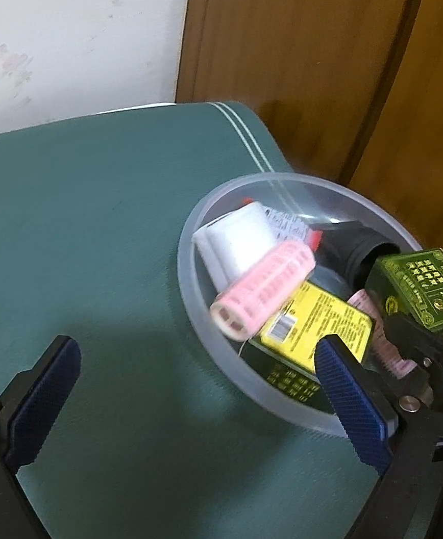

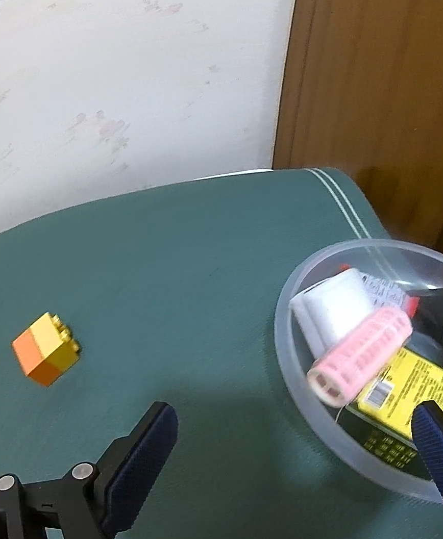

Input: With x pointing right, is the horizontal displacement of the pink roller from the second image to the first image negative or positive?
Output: negative
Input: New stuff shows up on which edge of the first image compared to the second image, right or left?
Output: right
